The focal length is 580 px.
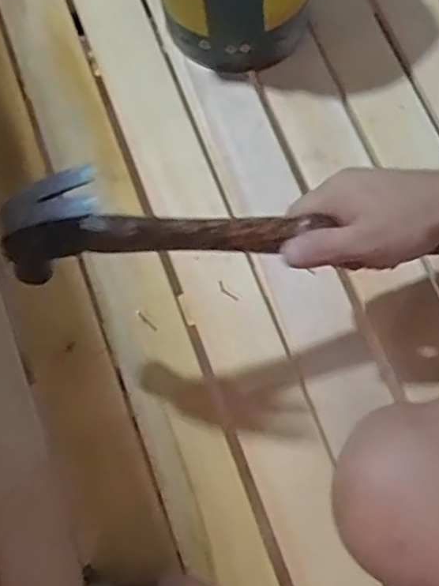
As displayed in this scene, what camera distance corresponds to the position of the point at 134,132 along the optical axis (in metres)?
0.639

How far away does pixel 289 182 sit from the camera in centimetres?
59.9

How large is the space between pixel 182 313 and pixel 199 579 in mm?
242

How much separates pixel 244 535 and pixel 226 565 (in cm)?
2.9

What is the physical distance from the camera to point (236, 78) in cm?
64.2

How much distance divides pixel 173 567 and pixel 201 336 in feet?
0.682

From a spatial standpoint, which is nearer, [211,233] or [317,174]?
[211,233]

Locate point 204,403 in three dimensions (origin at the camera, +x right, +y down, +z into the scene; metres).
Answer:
(-0.012, 0.105, 0.548)

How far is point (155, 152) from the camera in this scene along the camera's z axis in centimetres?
62.9

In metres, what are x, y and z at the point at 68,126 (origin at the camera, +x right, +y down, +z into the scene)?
(-0.157, -0.175, 0.649)

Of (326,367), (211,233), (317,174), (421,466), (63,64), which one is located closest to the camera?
(421,466)

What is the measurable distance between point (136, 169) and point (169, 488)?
0.325m

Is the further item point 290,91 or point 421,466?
point 290,91

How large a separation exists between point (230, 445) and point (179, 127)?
331mm

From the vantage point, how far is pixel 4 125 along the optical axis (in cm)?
66.1

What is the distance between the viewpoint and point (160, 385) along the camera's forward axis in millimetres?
557

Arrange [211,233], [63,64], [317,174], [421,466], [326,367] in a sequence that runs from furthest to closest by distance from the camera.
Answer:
1. [63,64]
2. [317,174]
3. [326,367]
4. [211,233]
5. [421,466]

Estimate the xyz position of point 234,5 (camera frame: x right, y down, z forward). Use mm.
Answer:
(17, -272, 570)

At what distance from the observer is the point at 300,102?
62.9cm

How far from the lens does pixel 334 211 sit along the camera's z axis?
1.401 ft

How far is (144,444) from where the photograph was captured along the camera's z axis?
54.4cm

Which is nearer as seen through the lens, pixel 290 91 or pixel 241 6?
pixel 241 6

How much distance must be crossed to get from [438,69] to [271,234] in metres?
0.343
